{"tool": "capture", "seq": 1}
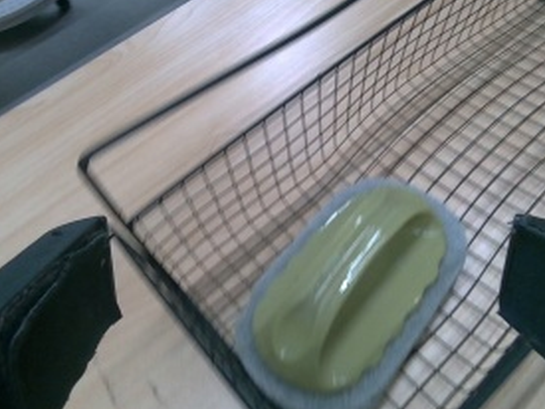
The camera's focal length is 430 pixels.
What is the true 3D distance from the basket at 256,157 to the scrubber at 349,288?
14.0 centimeters
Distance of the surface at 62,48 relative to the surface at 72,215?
138.4 centimeters
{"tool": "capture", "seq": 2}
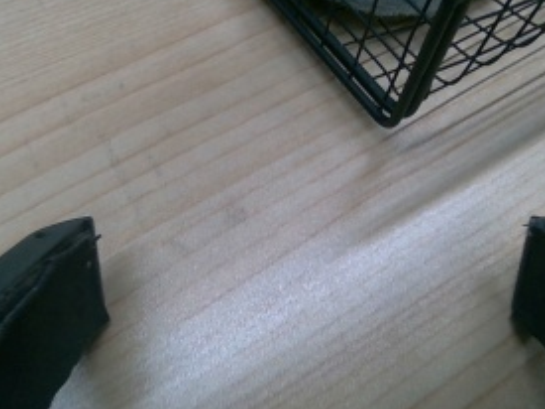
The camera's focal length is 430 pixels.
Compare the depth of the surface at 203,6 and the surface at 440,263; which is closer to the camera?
The surface at 440,263
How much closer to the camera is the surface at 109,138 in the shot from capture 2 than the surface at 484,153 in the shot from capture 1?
15.9 centimeters
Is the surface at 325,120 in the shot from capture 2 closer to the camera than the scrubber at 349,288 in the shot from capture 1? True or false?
True
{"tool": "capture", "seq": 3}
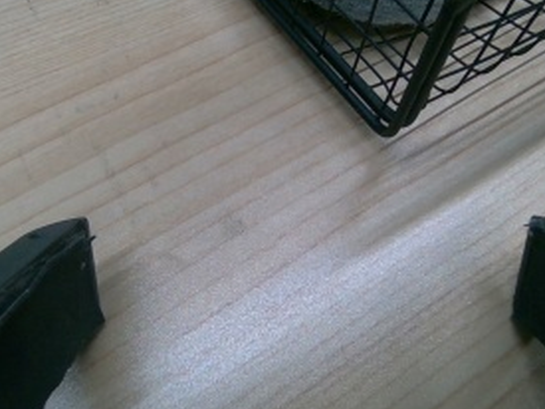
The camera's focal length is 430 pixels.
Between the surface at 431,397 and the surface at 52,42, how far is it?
14.6 centimeters
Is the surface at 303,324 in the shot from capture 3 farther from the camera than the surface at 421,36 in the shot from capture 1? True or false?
False
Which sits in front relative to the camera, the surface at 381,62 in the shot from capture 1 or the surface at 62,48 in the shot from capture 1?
The surface at 381,62 in the shot from capture 1
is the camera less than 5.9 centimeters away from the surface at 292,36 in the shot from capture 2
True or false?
False
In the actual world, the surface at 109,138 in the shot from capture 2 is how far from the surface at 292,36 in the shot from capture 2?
6.5 centimeters
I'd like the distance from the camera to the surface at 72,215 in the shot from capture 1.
30.3 centimeters
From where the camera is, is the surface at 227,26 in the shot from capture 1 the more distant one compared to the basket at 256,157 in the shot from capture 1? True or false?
True
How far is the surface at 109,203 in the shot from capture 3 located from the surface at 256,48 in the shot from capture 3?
6.6 centimeters
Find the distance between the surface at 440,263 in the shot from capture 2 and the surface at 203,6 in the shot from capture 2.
10.9 centimeters
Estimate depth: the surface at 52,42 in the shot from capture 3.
13.5 centimeters
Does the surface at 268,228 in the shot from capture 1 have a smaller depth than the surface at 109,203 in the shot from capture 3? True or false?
False
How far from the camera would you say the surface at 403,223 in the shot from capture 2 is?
11.0 centimeters
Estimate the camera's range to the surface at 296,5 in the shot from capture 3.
14.0 centimeters
